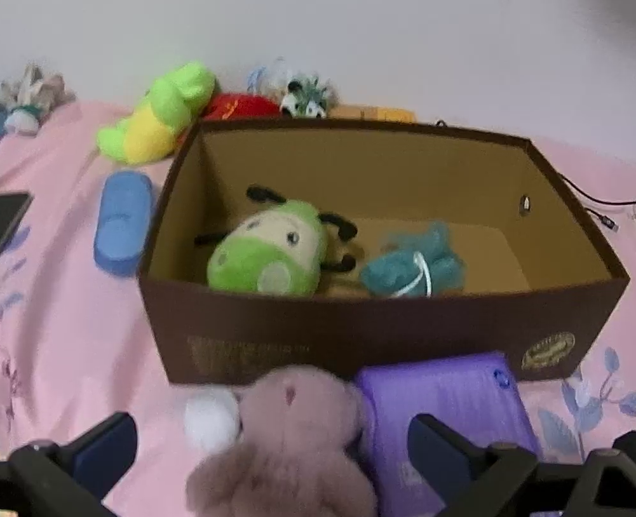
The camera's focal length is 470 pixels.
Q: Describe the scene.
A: A brown box holding a green plush toy and a small teal one sits on a pink floral sheet against a pale wall. Around it are more soft toys, a blue case and a purple case. Black gripper fingers show at the lower left and right edges.
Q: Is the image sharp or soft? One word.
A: Soft
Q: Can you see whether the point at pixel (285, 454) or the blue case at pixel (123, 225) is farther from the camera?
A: blue case
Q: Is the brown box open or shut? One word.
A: Open
